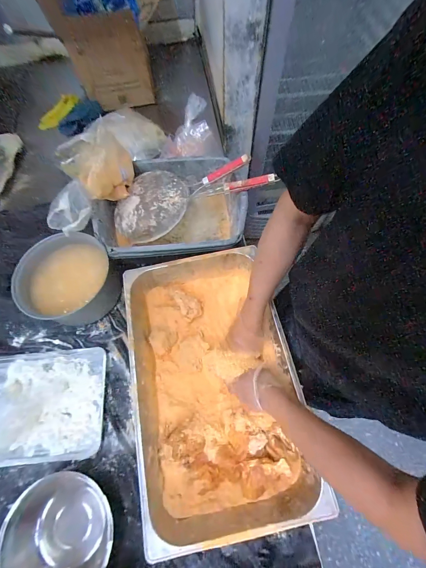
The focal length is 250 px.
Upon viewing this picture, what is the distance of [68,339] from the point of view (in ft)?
2.230

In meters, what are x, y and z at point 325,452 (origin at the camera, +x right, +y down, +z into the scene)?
(0.165, 0.247, 0.372)

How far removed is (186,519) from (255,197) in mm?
733

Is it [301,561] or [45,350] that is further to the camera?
[45,350]

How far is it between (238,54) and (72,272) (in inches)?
30.92

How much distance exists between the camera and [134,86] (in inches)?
39.59

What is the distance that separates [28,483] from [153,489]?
12.46 inches

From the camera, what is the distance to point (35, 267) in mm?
627

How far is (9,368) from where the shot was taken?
648 mm

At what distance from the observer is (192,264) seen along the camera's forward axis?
0.614m

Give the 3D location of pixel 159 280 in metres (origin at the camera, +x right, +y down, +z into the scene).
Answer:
(-0.138, -0.008, 0.652)

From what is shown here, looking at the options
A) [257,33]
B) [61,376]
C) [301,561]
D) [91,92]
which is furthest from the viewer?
[91,92]

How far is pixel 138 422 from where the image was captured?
487 millimetres

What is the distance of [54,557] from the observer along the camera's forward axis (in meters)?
0.511

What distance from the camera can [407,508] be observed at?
265 mm

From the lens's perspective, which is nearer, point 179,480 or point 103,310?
point 179,480

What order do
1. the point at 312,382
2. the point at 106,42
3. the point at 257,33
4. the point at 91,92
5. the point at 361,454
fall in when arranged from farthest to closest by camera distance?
the point at 91,92
the point at 106,42
the point at 257,33
the point at 312,382
the point at 361,454

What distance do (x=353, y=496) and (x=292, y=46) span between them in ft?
3.797

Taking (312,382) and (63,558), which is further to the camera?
(63,558)

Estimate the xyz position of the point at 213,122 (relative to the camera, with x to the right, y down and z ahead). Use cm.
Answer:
(0.2, -56.7, 89.4)

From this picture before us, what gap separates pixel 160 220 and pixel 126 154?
19.6 cm

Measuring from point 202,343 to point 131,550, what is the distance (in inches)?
16.72

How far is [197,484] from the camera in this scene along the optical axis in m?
0.520
